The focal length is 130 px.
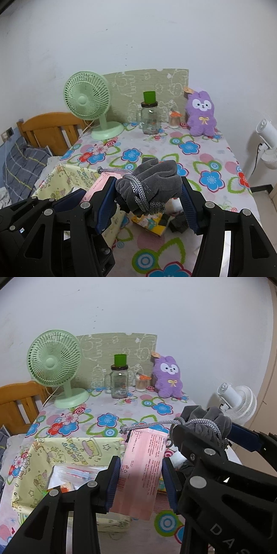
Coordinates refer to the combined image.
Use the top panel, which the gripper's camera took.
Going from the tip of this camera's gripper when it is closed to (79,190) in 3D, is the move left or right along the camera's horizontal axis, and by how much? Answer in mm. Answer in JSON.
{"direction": "left", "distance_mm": 84}

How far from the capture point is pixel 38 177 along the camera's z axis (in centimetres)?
70.4

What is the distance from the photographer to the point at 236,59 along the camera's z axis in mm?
434

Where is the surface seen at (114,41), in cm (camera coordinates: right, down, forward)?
(-12.9, -49.7, 52.6)

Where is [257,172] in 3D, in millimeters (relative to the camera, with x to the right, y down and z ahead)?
(1005, 274, 743)

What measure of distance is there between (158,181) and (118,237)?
0.23 m

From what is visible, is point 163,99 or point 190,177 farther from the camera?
point 163,99

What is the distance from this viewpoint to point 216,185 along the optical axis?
306 mm

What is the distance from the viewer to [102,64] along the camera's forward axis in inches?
23.81

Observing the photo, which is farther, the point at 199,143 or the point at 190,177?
the point at 199,143

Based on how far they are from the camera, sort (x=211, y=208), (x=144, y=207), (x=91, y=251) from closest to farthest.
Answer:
1. (x=91, y=251)
2. (x=211, y=208)
3. (x=144, y=207)

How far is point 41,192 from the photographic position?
238mm

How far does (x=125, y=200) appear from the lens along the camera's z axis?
96 millimetres

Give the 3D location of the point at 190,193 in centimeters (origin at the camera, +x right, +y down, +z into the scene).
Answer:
(3.8, 4.0, 8.5)

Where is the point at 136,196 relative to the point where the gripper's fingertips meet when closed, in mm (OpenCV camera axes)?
(-12, 0, -33)

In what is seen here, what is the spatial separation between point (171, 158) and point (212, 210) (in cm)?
38.2

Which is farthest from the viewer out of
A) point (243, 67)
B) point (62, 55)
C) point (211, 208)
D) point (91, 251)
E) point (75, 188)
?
point (62, 55)

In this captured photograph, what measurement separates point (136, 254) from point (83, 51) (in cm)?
87.3

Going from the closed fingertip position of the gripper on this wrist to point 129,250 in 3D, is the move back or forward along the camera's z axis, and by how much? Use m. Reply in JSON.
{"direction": "forward", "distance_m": 0.070}

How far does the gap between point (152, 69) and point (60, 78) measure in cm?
58.1

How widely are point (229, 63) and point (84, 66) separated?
2.533 ft

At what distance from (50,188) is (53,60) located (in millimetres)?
799

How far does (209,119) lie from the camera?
511 millimetres

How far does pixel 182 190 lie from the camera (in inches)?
3.80

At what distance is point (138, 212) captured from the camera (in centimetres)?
9.2

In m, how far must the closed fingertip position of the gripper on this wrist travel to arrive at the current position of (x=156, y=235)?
0.19

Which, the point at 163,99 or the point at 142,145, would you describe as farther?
the point at 163,99
